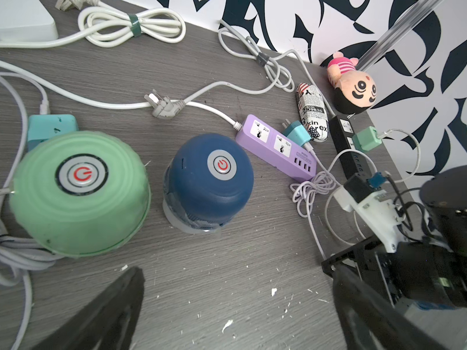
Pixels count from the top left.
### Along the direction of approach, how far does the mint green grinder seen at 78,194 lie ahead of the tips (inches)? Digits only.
1.7

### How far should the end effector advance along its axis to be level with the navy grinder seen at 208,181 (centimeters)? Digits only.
8.2

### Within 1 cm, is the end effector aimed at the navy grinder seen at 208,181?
No

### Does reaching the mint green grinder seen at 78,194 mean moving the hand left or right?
left

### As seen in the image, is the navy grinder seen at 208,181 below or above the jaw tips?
Above

